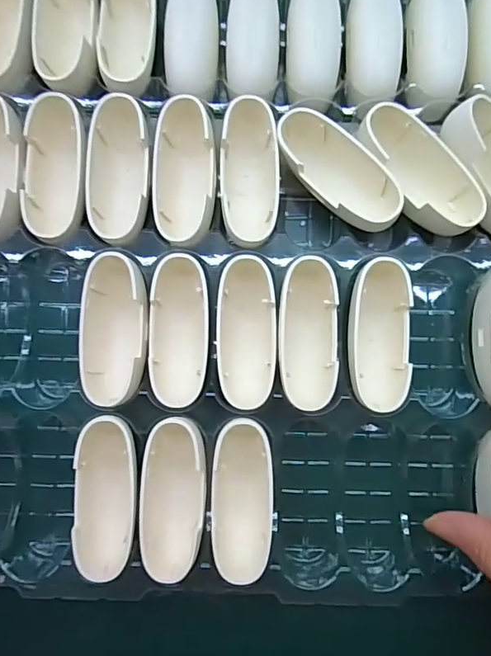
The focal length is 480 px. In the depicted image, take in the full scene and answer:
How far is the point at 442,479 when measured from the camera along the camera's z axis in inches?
9.38

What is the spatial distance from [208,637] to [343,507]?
104mm

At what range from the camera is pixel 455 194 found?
0.232 m

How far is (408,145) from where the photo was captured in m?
0.233

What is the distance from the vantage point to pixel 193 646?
0.255 meters

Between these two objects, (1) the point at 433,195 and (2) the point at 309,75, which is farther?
(2) the point at 309,75

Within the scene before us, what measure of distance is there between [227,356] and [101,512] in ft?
0.305

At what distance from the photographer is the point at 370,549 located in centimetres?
23.6

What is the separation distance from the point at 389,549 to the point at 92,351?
172 mm

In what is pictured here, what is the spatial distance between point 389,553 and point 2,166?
0.915 feet

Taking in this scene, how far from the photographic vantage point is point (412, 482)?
9.35 inches

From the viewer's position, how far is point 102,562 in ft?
0.710

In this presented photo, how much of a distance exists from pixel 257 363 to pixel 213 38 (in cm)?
16.8

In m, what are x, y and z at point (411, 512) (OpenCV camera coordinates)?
(0.081, 0.089, 0.234)

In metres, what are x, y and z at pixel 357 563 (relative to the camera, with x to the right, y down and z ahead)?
(0.054, 0.114, 0.233)

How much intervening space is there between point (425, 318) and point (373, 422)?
59 millimetres

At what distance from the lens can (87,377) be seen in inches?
8.65

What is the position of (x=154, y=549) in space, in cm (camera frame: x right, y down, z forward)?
(-4.0, 9.9, 21.5)

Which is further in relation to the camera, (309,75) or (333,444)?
(309,75)

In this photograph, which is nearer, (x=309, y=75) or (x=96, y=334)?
(x=96, y=334)

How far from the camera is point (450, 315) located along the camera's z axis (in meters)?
0.244
